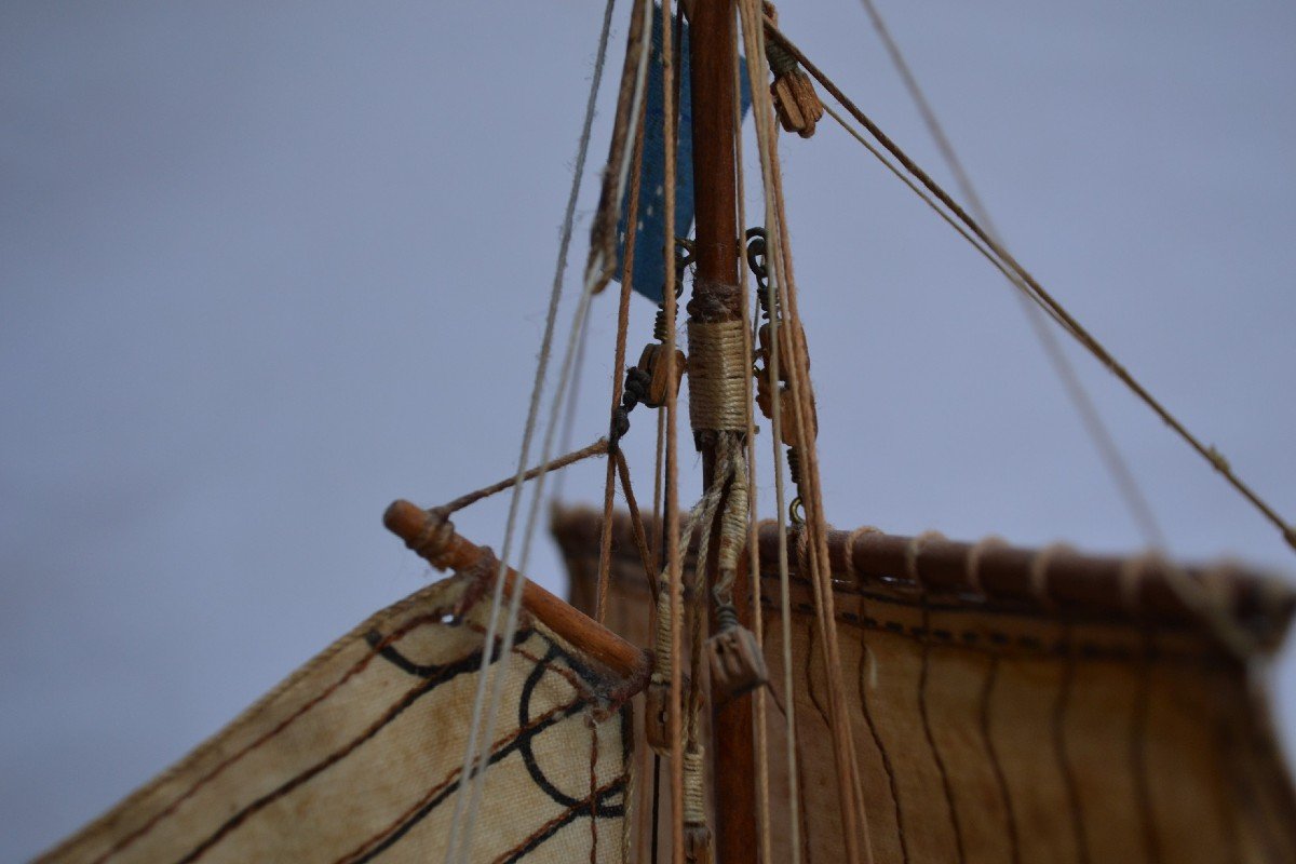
1. Which sits in front relative to the camera, the blue pennant at (656, 173) or the wooden pulley block at (659, 715)?
It looks like the wooden pulley block is nearer.
2. I'd like to know the width of the mast band wrapping at (718, 375).
0.3 inches, roughly.
3. how long is the thing, the mast band wrapping at (718, 375)
Around 0.5 inches long.
4. From this vantage point, how far off is the wooden spar at (532, 593)?
It's 6.3 inches away.
5. What is the longest measurement of the wooden spar at (532, 593)?
close to 1.4 inches
